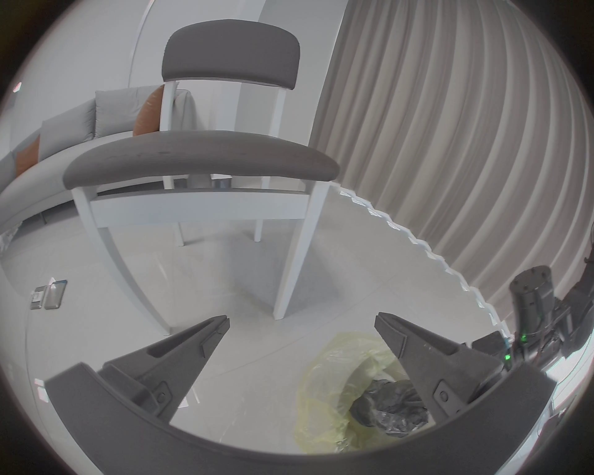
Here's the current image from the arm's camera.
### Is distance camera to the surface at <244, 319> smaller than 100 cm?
yes

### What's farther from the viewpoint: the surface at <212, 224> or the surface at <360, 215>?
the surface at <360, 215>

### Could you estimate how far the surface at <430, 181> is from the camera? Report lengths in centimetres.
about 96.7 cm

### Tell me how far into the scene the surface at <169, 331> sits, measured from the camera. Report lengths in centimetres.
about 32.9 cm

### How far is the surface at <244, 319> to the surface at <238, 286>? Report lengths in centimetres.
about 12.3 cm

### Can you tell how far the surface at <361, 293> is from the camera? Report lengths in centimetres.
about 60.9 cm

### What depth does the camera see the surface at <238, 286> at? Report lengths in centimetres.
about 52.0 cm

